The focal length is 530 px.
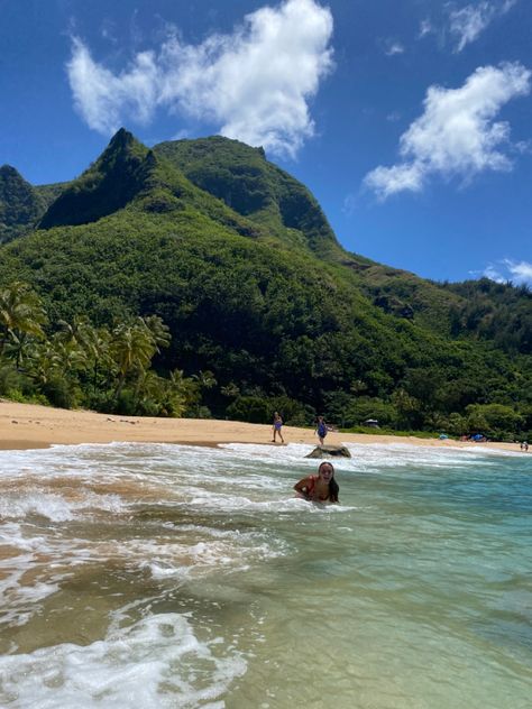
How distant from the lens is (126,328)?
54.8m

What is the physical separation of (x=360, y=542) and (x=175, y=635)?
13.7 feet

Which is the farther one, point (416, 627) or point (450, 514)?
point (450, 514)

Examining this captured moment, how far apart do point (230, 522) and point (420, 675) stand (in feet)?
16.3

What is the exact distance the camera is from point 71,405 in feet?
136

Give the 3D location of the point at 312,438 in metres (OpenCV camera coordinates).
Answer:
(3.61, 6.48, 40.84)

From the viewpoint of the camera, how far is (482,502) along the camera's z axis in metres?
13.8

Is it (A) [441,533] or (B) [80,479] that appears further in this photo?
(B) [80,479]

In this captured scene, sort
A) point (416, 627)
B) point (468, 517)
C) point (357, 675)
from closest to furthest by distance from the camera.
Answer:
point (357, 675) → point (416, 627) → point (468, 517)

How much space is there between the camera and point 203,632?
429 centimetres

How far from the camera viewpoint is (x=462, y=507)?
12.4 m

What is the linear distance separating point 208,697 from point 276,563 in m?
3.01

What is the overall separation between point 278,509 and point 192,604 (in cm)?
515

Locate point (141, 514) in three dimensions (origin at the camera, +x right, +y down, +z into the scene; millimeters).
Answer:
(-2012, 2595, 8547)

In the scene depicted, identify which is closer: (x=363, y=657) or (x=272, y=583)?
(x=363, y=657)

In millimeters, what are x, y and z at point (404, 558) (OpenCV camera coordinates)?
(1851, 2721, 7035)

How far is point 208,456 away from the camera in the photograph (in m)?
20.9

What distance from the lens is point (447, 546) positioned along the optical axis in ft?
26.1

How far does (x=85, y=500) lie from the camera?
357 inches

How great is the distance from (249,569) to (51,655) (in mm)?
2656

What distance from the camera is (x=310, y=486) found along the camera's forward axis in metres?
10.8

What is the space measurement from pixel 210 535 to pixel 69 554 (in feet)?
6.68

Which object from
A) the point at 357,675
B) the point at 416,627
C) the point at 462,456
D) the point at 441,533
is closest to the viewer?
the point at 357,675
